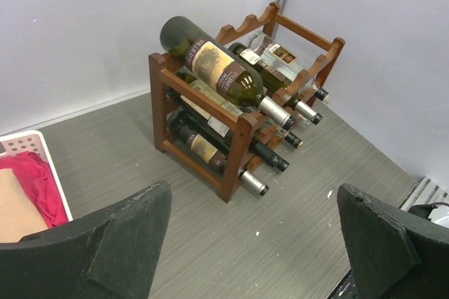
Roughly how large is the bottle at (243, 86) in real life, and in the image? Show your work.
Actual span ≈ 28.8 cm
Opposite edges: (163, 25), (292, 124)
Apparent span = √((292 - 163)² + (124 - 25)²) = 163 px
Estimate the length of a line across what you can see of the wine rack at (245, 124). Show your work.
Actual span ≈ 30.5 cm
Opposite edges: (151, 85), (257, 167)
Apparent span = √((257 - 151)² + (167 - 85)²) = 134 px
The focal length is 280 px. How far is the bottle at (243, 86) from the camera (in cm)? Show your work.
Depth = focal length · actual span / apparent span = 280 · 28.8 / 163 = 49.5 cm
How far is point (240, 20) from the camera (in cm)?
89.9
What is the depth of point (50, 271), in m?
0.064
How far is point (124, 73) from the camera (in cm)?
73.5
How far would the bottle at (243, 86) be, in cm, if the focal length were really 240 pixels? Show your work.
Depth = focal length · actual span / apparent span = 240 · 28.8 / 163 = 42.4 cm
